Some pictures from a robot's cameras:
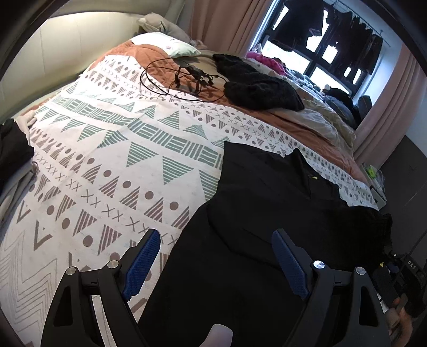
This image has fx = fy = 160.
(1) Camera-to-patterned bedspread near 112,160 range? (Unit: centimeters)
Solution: approx. 26 centimetres
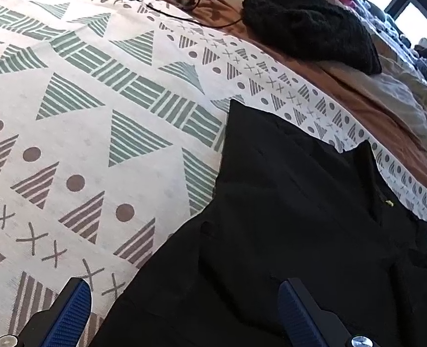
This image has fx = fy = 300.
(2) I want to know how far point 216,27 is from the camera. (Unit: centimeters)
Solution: approx. 57 centimetres
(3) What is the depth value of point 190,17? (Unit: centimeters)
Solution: approx. 55 centimetres
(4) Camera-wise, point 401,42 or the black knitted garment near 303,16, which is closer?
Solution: the black knitted garment near 303,16
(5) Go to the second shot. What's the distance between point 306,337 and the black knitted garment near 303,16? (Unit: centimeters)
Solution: approx. 66 centimetres
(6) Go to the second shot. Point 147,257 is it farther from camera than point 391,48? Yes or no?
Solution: no
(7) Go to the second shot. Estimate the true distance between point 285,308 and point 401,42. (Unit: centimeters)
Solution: approx. 200 centimetres
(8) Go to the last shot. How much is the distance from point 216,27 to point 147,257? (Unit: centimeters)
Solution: approx. 52 centimetres
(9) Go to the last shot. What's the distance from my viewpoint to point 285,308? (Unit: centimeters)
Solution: approx. 10 centimetres
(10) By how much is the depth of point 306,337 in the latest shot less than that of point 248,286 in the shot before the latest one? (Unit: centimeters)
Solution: 11 centimetres
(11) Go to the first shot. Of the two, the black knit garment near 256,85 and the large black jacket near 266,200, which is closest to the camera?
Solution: the large black jacket
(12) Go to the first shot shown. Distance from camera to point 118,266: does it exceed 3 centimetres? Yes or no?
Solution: yes
